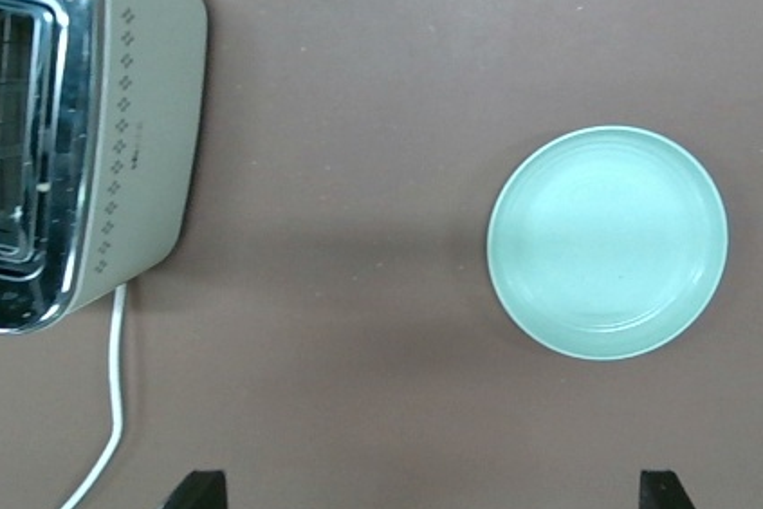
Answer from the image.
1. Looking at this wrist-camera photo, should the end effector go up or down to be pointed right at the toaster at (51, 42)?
Up
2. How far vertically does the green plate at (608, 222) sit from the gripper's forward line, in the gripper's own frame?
Up: 2.3 cm
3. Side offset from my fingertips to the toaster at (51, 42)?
Left: 22.9 cm
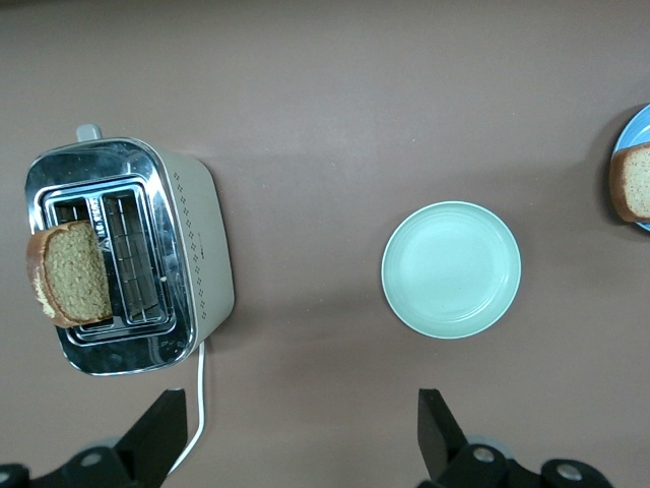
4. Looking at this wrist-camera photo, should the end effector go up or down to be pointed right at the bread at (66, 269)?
Up
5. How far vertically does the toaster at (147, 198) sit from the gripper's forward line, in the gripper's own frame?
Up: 9.2 cm
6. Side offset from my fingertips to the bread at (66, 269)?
Left: 25.0 cm
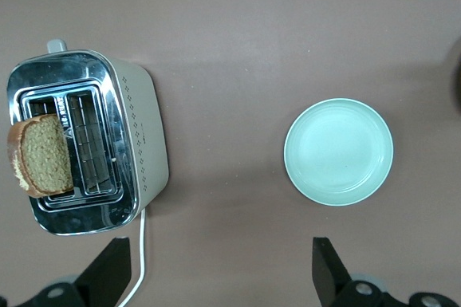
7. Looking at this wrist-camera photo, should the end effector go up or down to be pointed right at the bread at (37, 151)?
Up
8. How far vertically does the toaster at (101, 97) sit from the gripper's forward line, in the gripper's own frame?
Up: 7.9 cm
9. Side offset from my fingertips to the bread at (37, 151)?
Left: 24.9 cm
